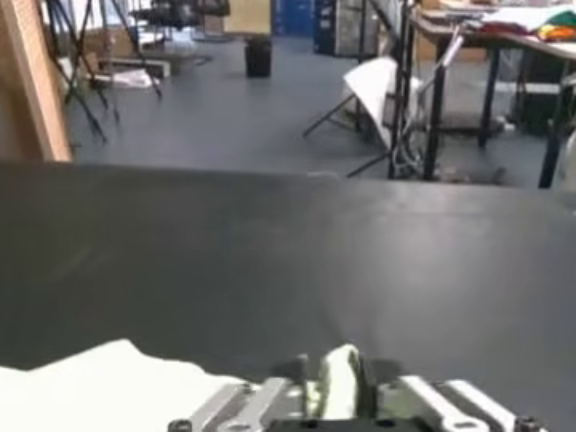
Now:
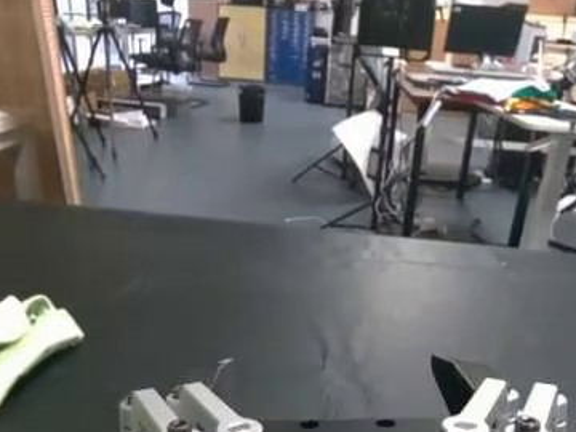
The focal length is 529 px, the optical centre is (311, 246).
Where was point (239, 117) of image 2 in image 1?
[245, 72]
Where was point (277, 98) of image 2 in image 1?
[285, 50]
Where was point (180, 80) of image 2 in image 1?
[183, 37]
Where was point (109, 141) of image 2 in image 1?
[111, 103]
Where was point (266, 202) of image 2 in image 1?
[276, 159]
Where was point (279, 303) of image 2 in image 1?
[274, 277]
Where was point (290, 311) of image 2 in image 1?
[289, 288]
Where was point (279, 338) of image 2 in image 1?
[272, 330]
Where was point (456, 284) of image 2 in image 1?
[517, 240]
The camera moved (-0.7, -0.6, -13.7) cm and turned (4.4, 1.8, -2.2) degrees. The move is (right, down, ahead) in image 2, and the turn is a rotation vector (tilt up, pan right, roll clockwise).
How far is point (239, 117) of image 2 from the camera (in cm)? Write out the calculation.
Match in image 1: (245, 72)
Lens distortion: small
With the camera's turn undone = (245, 72) rotated by (-4.4, -1.8, 2.2) degrees = (236, 113)
Parallax in y = 113 - 117 = -4 px, too small to triangulate
Depth by eye ≈ 532.1 cm
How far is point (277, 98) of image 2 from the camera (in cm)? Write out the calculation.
Match in image 1: (285, 50)
Lens distortion: small
With the camera's turn undone = (285, 50) rotated by (-4.4, -1.8, 2.2) degrees = (276, 94)
Parallax in y = 94 - 98 = -4 px, too small to triangulate
Depth by eye ≈ 652.7 cm
